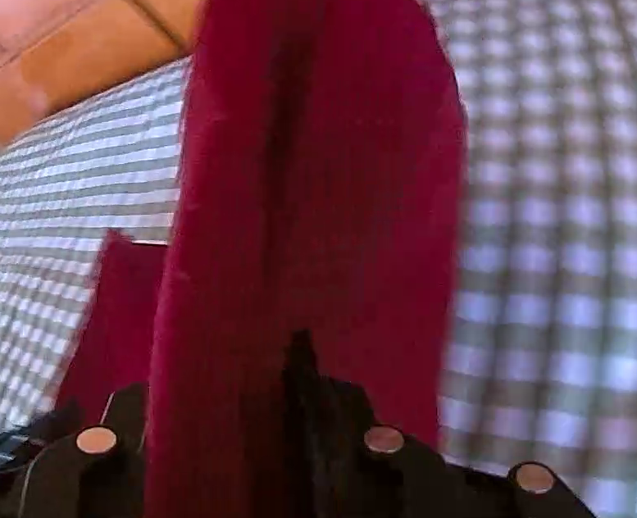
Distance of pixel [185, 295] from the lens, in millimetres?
86 mm

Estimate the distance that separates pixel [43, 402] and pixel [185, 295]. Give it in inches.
17.3 in

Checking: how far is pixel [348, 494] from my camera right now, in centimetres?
7.2 cm

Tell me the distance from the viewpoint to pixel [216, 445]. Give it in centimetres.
7.8 cm

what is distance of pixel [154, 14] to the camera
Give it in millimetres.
592 mm

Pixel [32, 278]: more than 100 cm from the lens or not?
No

